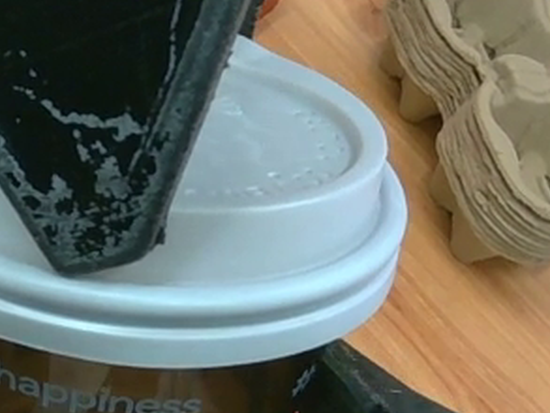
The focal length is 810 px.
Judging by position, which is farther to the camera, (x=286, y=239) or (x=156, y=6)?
(x=286, y=239)

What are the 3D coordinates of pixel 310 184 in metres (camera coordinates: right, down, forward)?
(0.004, -0.003, 0.111)

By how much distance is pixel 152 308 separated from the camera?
92mm

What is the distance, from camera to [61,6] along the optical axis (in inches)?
2.83

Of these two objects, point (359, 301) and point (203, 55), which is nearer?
point (203, 55)

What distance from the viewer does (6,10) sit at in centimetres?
7.2

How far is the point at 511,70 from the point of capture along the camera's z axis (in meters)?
0.505

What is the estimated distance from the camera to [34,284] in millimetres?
91

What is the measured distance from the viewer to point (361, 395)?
4.18 inches

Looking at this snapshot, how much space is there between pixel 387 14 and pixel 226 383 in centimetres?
47.0

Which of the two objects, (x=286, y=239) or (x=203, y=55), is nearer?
(x=203, y=55)

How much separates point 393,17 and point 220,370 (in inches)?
18.29

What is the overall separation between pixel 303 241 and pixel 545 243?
15.16 inches

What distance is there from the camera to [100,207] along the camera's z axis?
8.4 centimetres

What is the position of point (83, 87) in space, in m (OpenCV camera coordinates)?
(-0.019, -0.012, 0.076)

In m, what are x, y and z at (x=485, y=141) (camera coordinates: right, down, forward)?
(0.112, -0.035, 0.464)

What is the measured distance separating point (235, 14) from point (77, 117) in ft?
0.061

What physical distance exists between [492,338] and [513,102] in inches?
5.46

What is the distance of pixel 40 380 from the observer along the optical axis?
0.330 feet

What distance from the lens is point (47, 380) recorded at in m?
0.100
